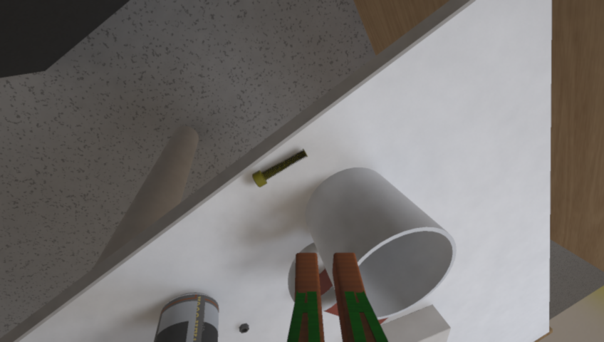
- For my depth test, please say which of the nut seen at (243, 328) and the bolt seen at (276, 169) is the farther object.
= nut
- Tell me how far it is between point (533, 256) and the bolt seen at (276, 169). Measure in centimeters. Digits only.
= 47.9
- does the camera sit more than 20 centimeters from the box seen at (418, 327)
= Yep
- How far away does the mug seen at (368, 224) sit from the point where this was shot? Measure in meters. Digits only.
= 0.158
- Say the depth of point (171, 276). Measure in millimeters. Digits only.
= 219
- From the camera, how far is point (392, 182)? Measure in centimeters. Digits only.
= 23.9
